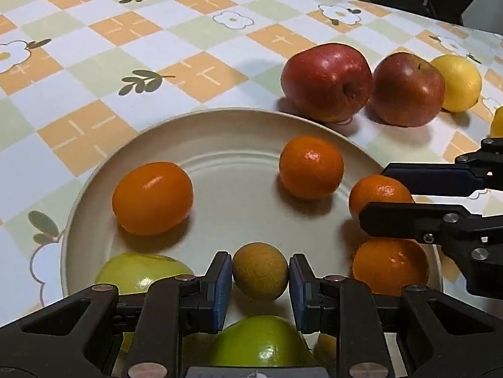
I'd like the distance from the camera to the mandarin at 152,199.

Looks like 175 mm.

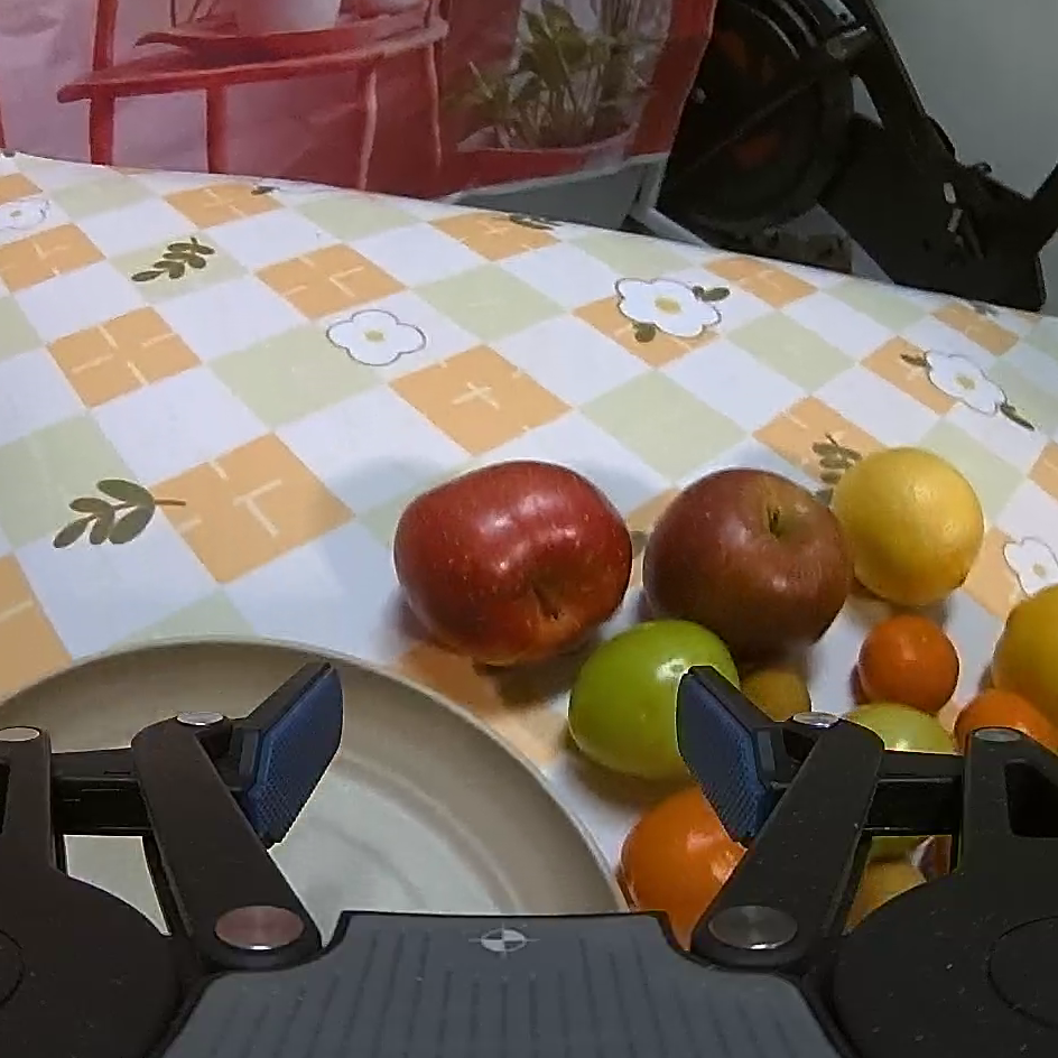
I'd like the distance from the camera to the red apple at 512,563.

Looks like 227 mm.

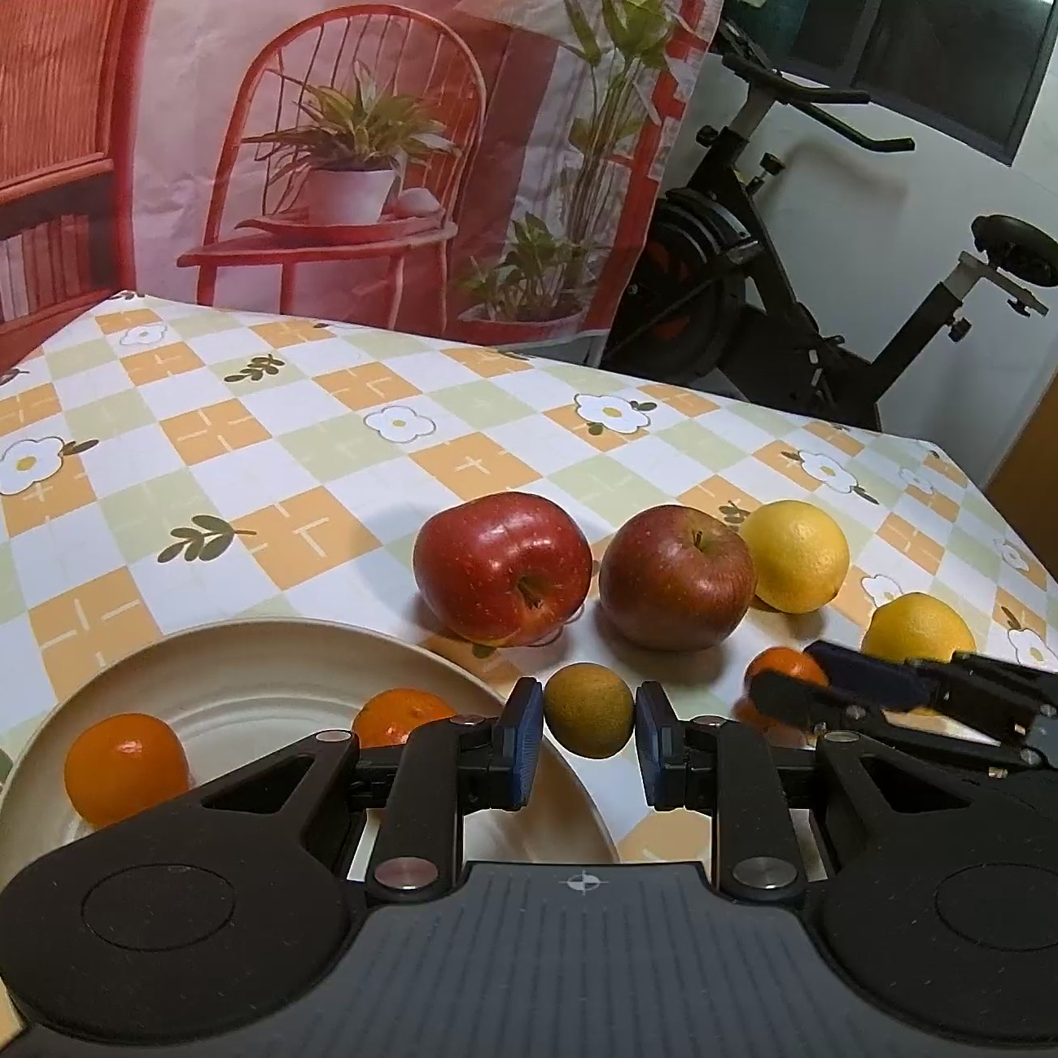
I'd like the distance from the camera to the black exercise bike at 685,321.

Looks like 1335 mm.

